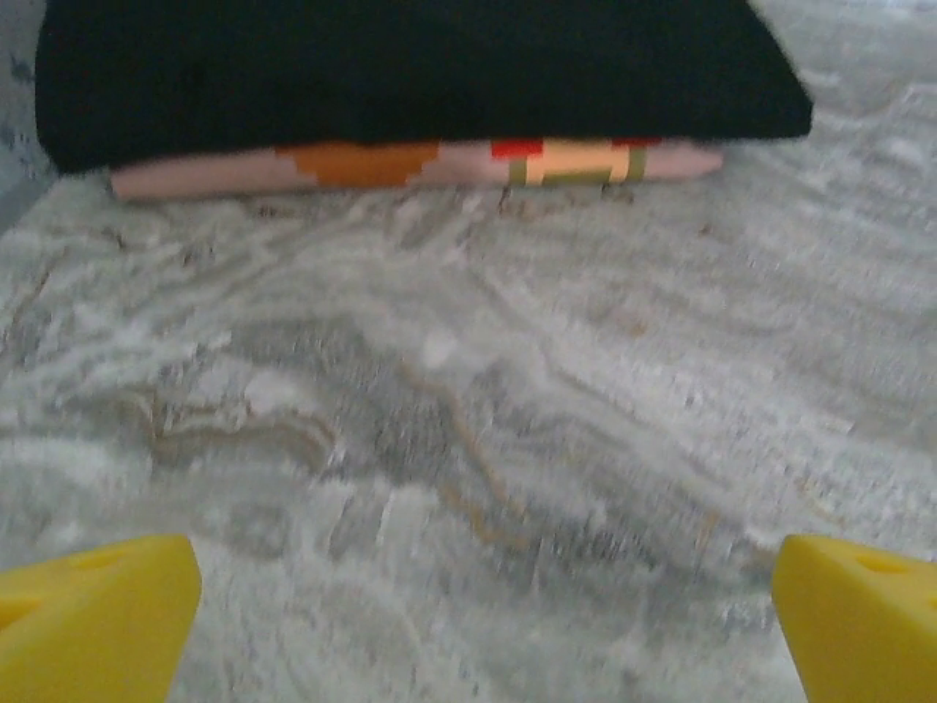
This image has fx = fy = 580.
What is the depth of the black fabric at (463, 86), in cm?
21.1
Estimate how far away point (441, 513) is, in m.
0.155
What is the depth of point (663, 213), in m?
0.232
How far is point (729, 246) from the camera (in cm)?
21.9
